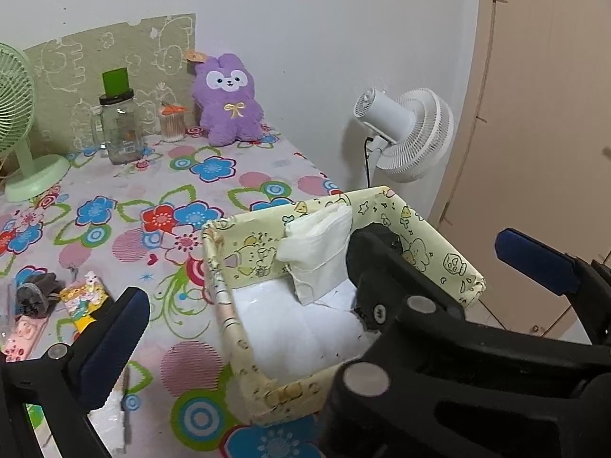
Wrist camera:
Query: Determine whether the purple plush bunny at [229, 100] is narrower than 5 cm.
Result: nope
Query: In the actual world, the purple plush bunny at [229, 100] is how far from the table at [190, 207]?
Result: 26.9 cm
